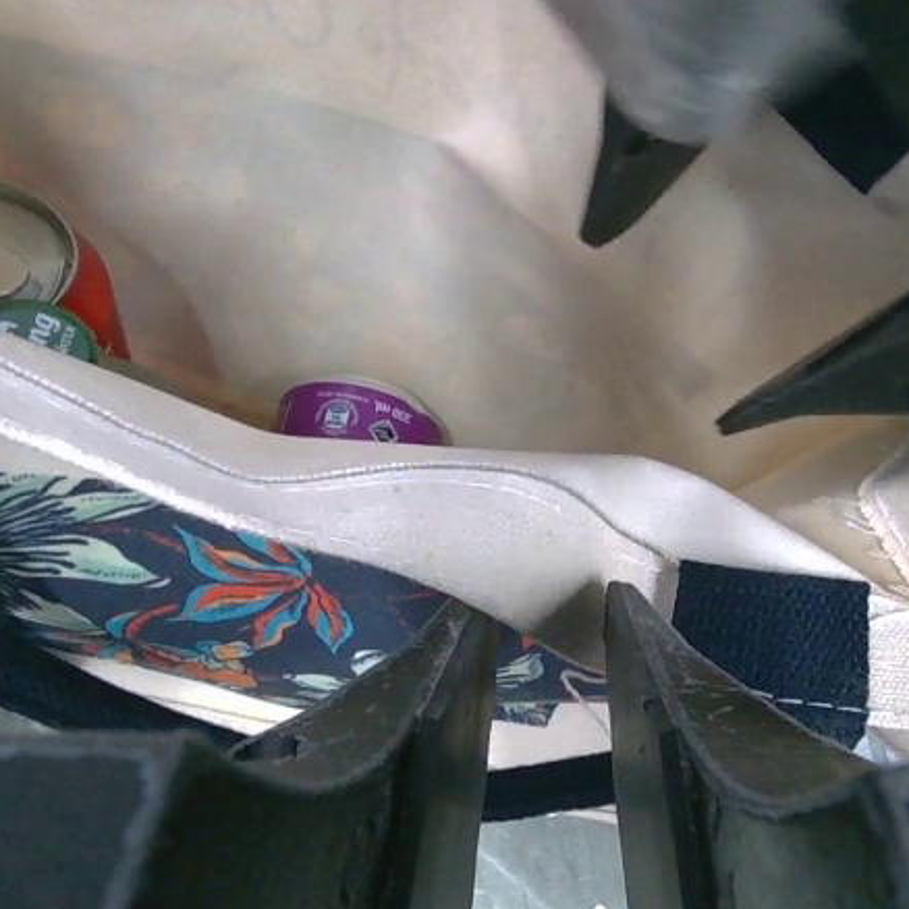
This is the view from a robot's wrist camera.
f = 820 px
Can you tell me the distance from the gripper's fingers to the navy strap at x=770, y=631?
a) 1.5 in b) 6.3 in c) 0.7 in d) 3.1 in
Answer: a)
